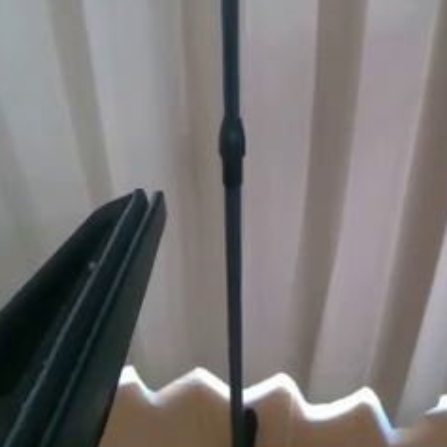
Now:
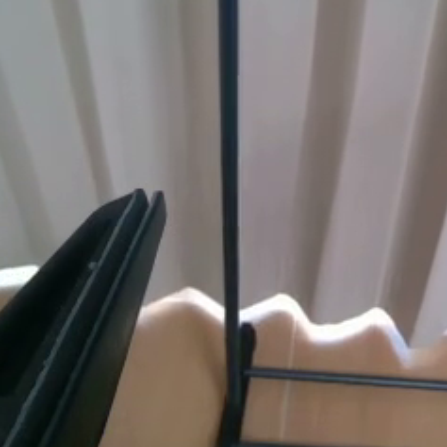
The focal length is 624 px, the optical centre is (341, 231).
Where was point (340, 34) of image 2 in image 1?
[329, 188]
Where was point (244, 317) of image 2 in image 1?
[247, 398]
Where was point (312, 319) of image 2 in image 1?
[307, 398]
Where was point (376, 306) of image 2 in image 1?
[365, 384]
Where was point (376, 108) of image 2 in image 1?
[361, 243]
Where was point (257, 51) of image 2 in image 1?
[258, 199]
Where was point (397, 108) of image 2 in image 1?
[379, 242]
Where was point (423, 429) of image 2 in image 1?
out of view
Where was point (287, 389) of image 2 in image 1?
out of view
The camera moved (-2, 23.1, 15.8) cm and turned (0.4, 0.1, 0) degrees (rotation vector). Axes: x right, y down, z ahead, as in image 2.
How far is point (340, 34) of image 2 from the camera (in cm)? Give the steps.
Match in image 1: (329, 188)
Lens distortion: small
Corrected for the turn = (329, 188) rotated by (-0.4, -0.1, 0) degrees = (328, 192)
Disparity in y = 192 - 34 = 158 px
Pixels from centre = 192 - 231 = -39 px
Depth = (focal length * move down - pixels from centre * move ahead) / disparity = (624 * 23.1 - (-39) * 15.8) / 158 = (14414.4 - (-616.2)) / 158 = 15030.6 / 158 = 95.1 cm
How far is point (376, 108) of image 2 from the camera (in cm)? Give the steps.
Match in image 1: (361, 243)
Lens distortion: small
Corrected for the turn = (361, 243) rotated by (-0.4, -0.1, 0) degrees = (360, 247)
Disparity in y = 247 - 108 = 139 px
Pixels from centre = 247 - 231 = 16 px
Depth = (focal length * move down - pixels from centre * move ahead) / disparity = (624 * 23.1 - 16 * 15.8) / 139 = (14414.4 - 252.8) / 139 = 14161.6 / 139 = 101.9 cm
